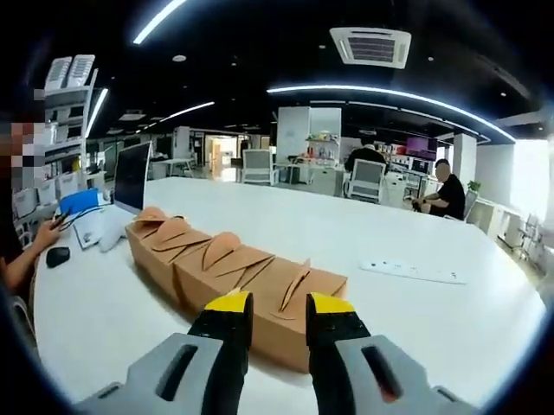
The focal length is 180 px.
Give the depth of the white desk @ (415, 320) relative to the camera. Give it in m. Around 0.185 metres.
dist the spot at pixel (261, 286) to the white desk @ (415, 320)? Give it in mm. Around 255 millimetres.
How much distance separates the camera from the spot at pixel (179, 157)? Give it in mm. Around 4773 millimetres.
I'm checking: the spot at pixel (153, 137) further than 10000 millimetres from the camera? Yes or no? No.
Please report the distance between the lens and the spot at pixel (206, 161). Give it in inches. Around 195.6 inches.
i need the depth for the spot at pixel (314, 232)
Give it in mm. Around 508 millimetres.
